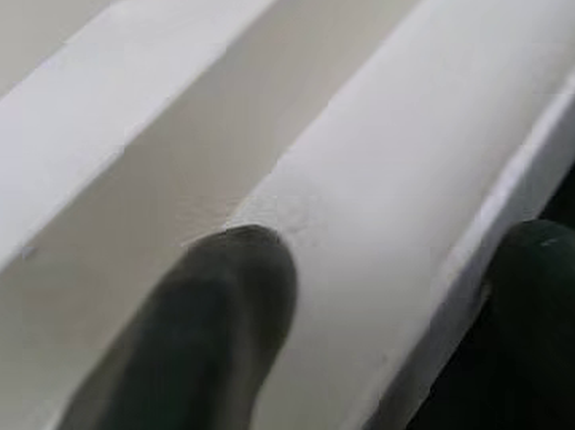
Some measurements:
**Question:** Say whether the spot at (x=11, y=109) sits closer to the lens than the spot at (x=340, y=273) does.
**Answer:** no

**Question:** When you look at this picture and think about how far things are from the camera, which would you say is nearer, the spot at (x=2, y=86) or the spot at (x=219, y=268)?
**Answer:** the spot at (x=219, y=268)

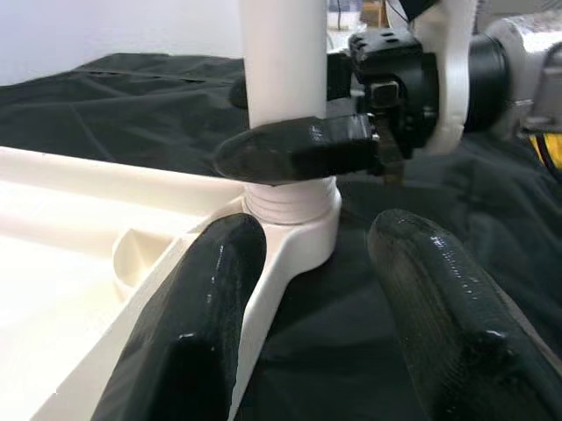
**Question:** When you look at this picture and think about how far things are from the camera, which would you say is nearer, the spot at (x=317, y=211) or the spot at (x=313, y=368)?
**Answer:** the spot at (x=313, y=368)

